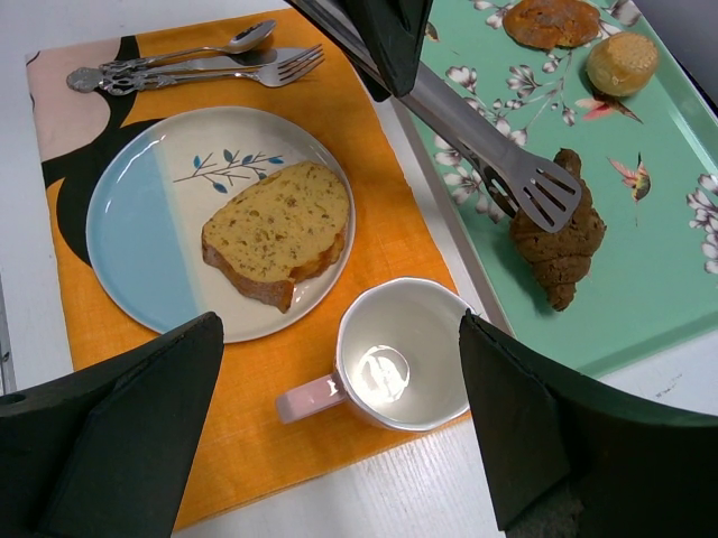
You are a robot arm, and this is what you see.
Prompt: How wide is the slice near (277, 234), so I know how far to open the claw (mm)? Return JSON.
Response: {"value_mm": 116}

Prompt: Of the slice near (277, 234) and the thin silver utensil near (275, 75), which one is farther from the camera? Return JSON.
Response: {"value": "thin silver utensil"}

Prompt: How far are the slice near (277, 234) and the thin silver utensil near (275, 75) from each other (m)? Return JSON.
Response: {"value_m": 0.181}

